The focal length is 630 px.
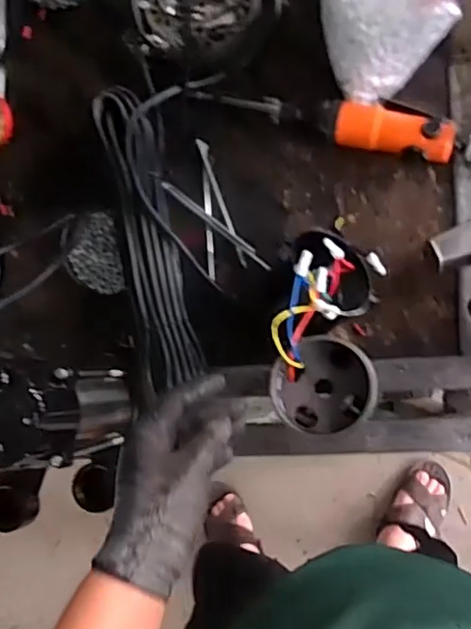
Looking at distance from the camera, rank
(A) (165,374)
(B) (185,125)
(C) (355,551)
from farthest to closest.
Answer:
(B) (185,125), (A) (165,374), (C) (355,551)

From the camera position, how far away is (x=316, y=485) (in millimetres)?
1449

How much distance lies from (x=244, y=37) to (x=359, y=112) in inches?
6.42

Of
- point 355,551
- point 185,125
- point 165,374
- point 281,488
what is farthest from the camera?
point 281,488

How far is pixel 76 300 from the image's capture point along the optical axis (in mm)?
735

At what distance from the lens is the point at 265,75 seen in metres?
0.720

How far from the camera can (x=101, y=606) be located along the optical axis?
1.310 feet

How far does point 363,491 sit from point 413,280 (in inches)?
33.91

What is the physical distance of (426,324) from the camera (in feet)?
2.220

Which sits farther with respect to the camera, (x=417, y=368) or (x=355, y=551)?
(x=417, y=368)

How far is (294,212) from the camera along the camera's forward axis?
2.315 feet

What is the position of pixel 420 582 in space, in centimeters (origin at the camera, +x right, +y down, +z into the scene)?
(13.0, 18.7, 41.8)

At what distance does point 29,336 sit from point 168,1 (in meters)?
0.403

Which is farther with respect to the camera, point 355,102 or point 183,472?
point 355,102

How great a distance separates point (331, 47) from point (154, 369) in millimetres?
368

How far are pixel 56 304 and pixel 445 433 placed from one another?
0.458 meters

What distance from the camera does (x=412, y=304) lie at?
680 millimetres

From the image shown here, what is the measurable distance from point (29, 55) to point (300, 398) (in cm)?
53.5

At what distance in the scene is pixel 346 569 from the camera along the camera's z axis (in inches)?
17.55

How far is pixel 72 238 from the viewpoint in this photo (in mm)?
731

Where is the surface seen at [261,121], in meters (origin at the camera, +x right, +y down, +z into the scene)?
(0.028, -0.206, 0.714)

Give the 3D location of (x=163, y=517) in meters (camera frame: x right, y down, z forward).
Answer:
(-0.049, 0.137, 0.410)

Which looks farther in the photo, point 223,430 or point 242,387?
point 242,387
